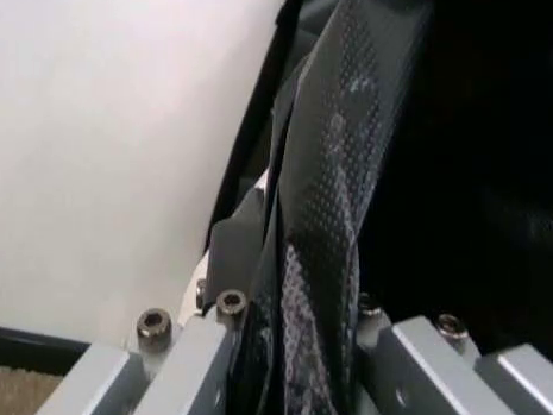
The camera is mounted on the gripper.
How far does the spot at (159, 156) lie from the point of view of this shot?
0.396 meters
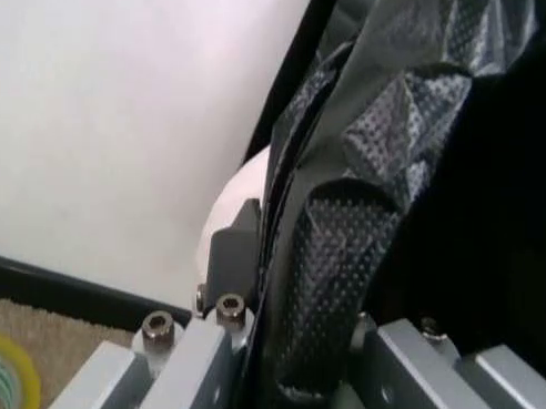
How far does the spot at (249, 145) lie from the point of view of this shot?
0.438 meters
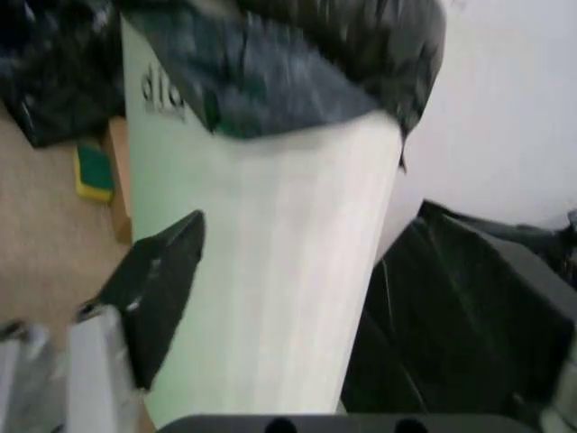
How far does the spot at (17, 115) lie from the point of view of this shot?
0.582 meters
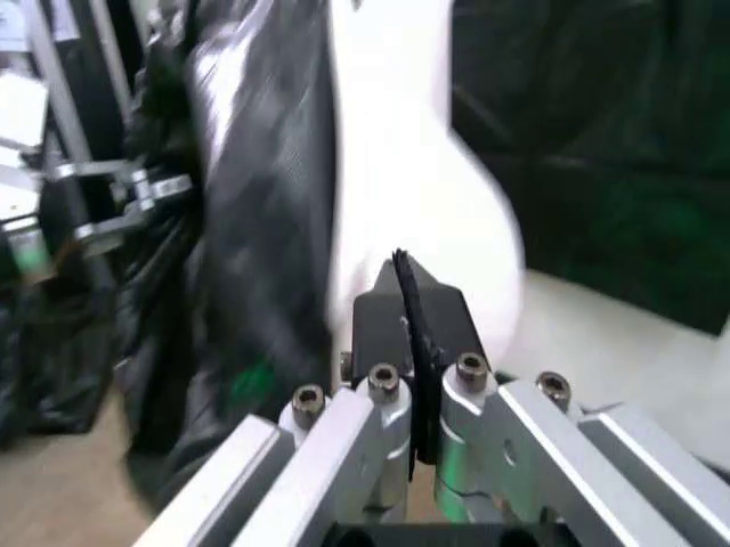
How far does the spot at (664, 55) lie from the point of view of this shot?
0.325 meters
